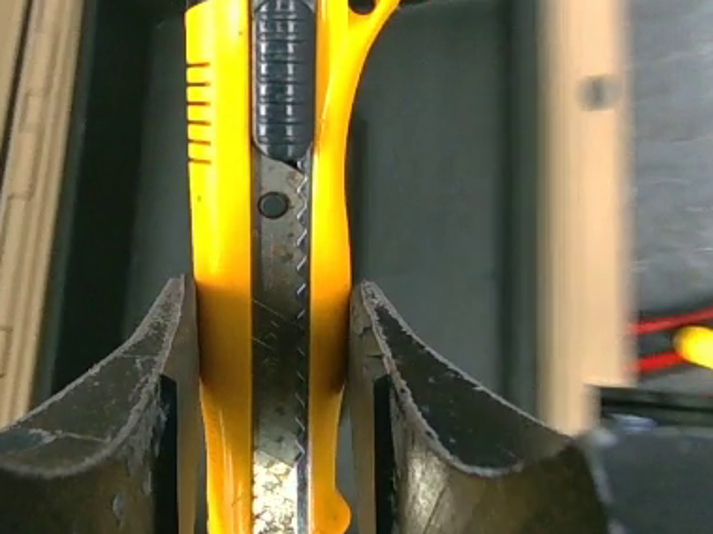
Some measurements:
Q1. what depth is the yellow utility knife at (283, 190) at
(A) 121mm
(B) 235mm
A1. (A) 121mm

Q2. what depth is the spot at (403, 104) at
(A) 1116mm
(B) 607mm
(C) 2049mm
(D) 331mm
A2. (D) 331mm

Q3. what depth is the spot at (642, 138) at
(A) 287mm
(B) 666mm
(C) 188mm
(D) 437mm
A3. (D) 437mm

